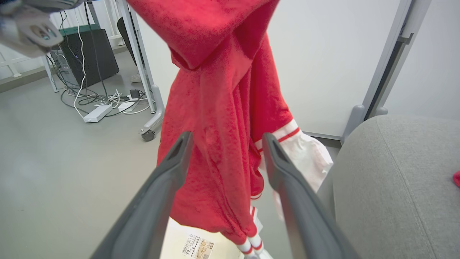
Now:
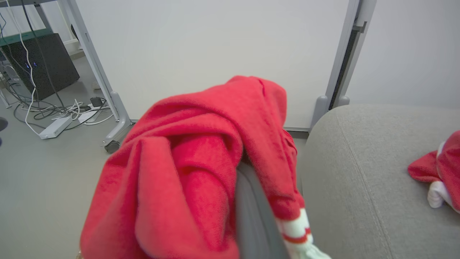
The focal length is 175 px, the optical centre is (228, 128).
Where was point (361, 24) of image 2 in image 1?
[407, 36]
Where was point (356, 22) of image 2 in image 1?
[402, 33]
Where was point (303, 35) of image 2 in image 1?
[346, 43]
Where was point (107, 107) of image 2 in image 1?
[145, 99]
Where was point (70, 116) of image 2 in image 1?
[110, 104]
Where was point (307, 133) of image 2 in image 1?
[338, 141]
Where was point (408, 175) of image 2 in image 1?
[452, 183]
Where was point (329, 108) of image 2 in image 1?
[364, 118]
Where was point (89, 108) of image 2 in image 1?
[128, 99]
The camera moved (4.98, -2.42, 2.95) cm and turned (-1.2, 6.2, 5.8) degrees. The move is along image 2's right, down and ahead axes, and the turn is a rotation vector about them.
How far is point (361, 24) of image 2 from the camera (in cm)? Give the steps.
In image 1: (407, 36)
Lens distortion: too large to triangulate
Depth by eye ≈ 53.0 cm
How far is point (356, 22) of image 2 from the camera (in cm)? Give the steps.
In image 1: (402, 33)
Lens distortion: too large to triangulate
Depth by eye ≈ 53.4 cm
